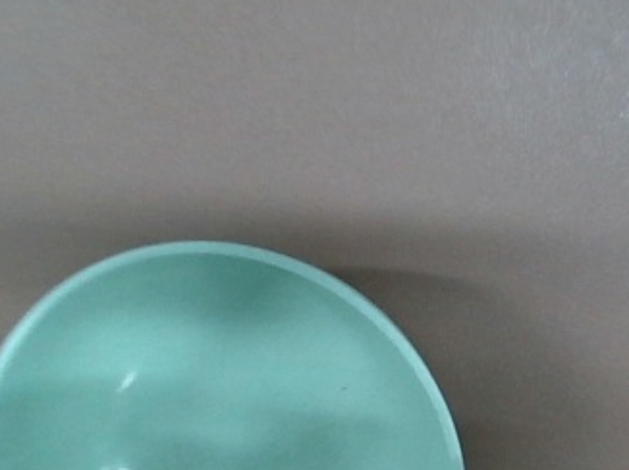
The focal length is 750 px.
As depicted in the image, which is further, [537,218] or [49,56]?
[49,56]

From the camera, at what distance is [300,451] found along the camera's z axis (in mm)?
247

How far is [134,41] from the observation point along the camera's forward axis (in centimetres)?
25.0

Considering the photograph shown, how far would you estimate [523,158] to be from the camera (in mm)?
227

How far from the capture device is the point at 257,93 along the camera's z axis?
0.24m

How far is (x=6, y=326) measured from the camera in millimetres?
271

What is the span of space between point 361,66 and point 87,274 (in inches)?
3.98

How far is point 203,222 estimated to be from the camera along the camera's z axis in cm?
25.2

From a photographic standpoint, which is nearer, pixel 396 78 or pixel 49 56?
pixel 396 78

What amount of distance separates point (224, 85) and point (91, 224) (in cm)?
6.5

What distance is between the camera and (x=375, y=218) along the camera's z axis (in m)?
0.24

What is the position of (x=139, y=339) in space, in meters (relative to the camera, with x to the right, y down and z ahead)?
(-0.054, 0.034, 0.246)

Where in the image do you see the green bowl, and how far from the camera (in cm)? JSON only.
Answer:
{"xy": [215, 457], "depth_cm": 25.4}

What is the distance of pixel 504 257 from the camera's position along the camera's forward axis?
0.23 meters

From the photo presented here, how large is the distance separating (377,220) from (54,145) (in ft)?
0.36

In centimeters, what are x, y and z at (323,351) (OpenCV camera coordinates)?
(0.3, 3.7, 23.8)

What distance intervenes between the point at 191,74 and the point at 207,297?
7.1 centimetres
